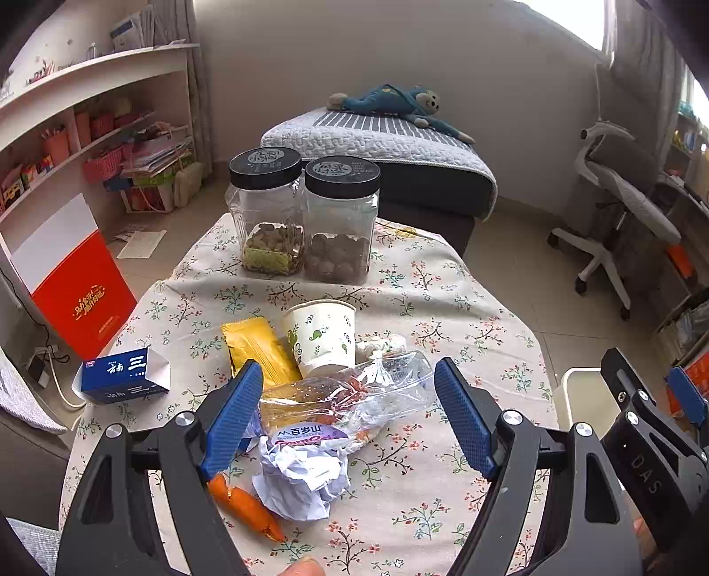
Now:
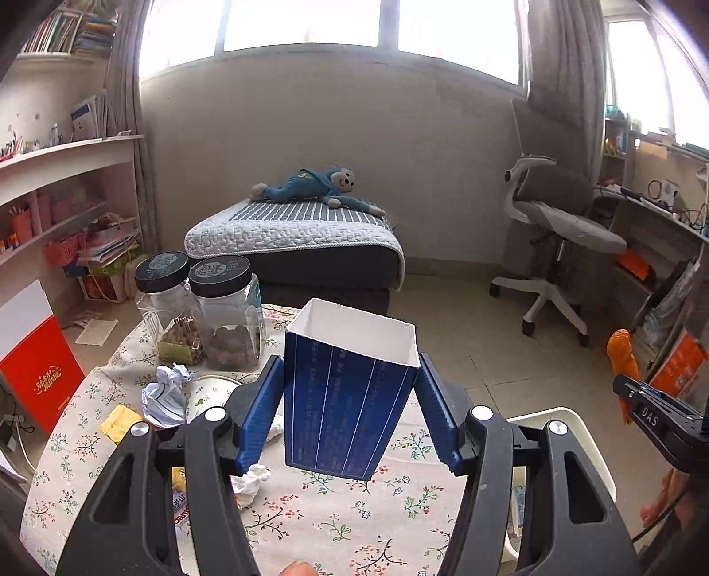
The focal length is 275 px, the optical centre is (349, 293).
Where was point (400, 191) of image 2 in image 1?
[477, 123]
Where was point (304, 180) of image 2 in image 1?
[388, 95]
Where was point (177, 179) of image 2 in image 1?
[236, 87]
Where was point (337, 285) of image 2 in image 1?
[428, 205]
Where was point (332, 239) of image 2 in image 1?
[431, 157]
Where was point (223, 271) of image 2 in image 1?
[350, 172]
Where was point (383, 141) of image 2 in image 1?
[465, 71]
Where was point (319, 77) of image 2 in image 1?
out of view
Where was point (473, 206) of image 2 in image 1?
[545, 153]
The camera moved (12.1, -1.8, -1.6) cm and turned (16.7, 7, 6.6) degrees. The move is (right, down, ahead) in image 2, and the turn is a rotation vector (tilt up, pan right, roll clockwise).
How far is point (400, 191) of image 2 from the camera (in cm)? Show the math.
Same point in image 1: (477, 123)
Lens distortion: too large to triangulate
Depth ≈ 117.0 cm
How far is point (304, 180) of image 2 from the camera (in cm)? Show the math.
Same point in image 1: (388, 95)
Lens distortion: too large to triangulate
Depth ≈ 86.0 cm
